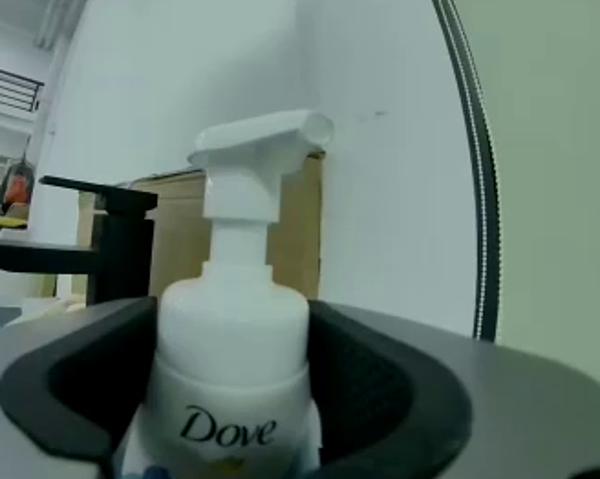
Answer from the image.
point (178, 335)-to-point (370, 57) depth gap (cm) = 8.8
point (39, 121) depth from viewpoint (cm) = 325.3
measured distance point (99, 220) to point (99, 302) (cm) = 6.9
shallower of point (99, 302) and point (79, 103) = point (99, 302)
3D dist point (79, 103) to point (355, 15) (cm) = 118.5
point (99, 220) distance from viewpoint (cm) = 19.2
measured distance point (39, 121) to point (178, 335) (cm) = 591.9
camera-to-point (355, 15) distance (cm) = 16.5
